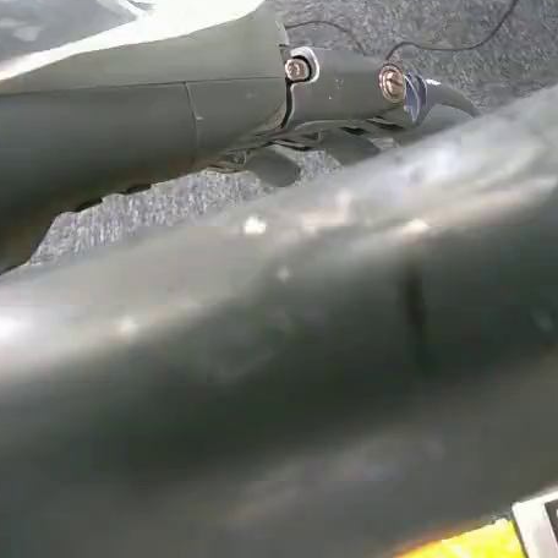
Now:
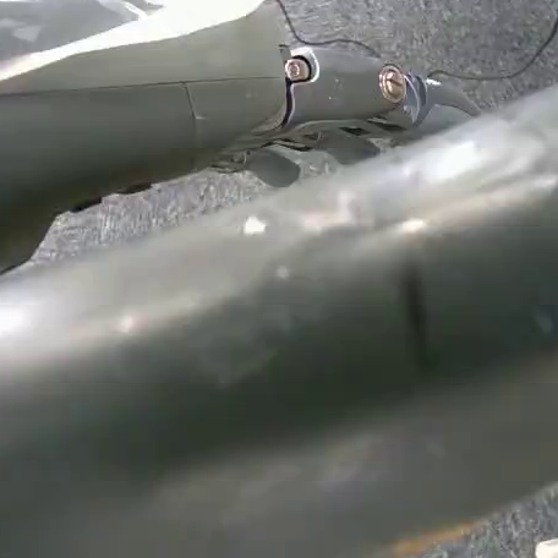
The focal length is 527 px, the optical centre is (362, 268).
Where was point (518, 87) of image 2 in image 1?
[488, 60]
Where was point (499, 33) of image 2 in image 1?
[469, 7]
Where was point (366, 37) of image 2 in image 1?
[337, 13]
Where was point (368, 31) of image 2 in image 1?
[340, 7]
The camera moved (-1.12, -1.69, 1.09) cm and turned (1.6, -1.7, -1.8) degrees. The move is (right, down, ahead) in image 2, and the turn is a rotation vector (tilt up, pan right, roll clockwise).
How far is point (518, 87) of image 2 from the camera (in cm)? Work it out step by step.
Match in image 1: (488, 60)
Lens distortion: small
Corrected for the turn = (488, 60) rotated by (-1.6, 1.7, 1.8) degrees = (509, 80)
Disparity in x = 509 − 518 = -9 px, too small to triangulate
Depth by eye ≈ 86.5 cm
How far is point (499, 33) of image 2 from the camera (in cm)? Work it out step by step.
Match in image 1: (469, 7)
Lens distortion: small
Corrected for the turn = (469, 7) rotated by (-1.6, 1.7, 1.8) degrees = (492, 27)
Disparity in x = 492 − 499 = -7 px, too small to triangulate
Depth by eye ≈ 92.9 cm
